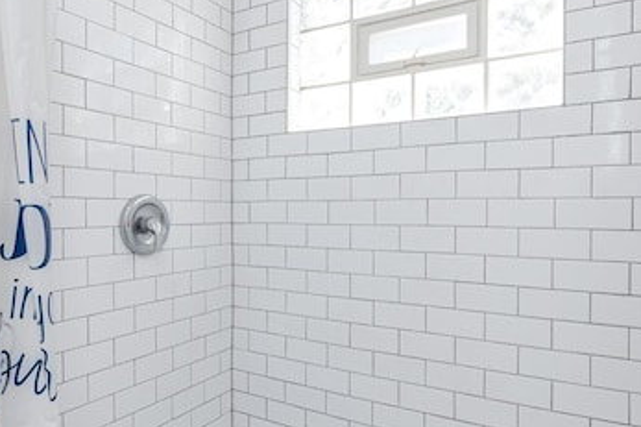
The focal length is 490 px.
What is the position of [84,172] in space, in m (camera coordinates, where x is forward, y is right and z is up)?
(1.31, -0.67, 0.11)

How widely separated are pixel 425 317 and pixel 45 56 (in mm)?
1285

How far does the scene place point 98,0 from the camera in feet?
4.57

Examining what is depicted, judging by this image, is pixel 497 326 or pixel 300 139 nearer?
pixel 497 326

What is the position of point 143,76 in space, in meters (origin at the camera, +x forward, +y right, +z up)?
(1.53, -0.57, 0.43)

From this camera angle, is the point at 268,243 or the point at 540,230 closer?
the point at 540,230

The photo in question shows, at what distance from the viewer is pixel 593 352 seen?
1.42 meters

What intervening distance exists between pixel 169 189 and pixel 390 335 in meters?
0.89

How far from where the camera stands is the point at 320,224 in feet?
5.81

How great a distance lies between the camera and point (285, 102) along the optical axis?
1.85m

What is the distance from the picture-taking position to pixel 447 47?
5.72ft

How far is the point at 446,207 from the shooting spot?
63.0 inches

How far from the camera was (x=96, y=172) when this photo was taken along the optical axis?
135cm

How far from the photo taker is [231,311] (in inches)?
75.6

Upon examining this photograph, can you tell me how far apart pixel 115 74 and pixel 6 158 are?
0.58 meters

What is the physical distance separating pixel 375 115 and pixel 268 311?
82 centimetres

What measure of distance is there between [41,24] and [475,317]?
4.52ft

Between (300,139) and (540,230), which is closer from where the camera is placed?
(540,230)

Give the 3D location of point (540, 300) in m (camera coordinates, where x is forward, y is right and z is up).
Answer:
(1.48, 0.61, -0.25)

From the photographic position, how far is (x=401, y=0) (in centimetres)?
183

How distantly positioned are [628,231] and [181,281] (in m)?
1.32
